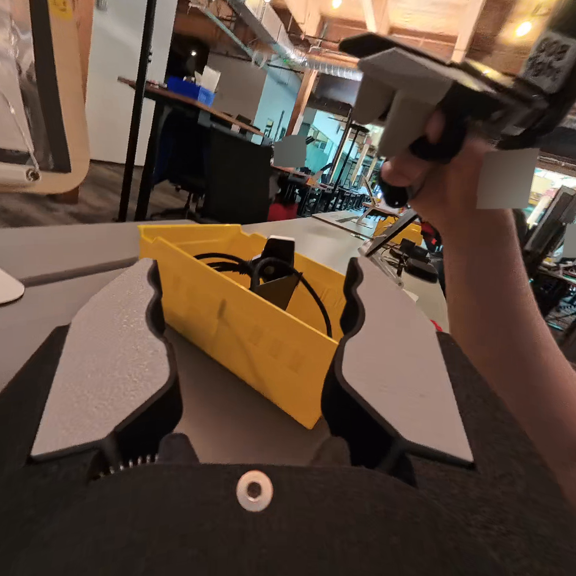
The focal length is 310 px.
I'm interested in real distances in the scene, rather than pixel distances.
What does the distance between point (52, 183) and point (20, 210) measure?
8.591ft

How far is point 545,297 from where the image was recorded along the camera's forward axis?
4373 mm

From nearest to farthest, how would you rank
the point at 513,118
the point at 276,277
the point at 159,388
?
the point at 159,388, the point at 513,118, the point at 276,277

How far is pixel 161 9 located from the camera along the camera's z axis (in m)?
4.46

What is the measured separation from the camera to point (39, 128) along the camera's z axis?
266mm

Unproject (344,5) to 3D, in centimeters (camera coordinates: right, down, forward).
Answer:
(86.1, -452.9, 483.6)

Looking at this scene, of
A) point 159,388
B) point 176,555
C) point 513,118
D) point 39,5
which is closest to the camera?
point 176,555

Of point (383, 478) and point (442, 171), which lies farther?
point (442, 171)

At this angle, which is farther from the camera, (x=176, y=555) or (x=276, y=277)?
(x=276, y=277)

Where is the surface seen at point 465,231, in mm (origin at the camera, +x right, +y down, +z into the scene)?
(156, -52, 291)

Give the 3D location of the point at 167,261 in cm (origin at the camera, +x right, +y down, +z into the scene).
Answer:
(-13.9, -3.1, 33.3)

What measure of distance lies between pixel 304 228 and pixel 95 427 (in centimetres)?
146.8

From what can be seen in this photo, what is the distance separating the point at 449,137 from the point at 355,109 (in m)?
0.08

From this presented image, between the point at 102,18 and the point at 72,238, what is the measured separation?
532.5cm

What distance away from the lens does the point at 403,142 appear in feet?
0.74

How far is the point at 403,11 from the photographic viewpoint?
457.1 cm

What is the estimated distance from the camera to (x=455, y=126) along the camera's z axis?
0.21 meters

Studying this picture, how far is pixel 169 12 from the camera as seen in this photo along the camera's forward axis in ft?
15.01

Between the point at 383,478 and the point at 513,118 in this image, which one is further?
the point at 513,118

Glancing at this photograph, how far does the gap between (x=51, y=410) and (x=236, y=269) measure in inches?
15.36

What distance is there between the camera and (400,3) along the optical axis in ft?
14.51

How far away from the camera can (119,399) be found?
0.212ft

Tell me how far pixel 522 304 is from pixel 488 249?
5.9 cm
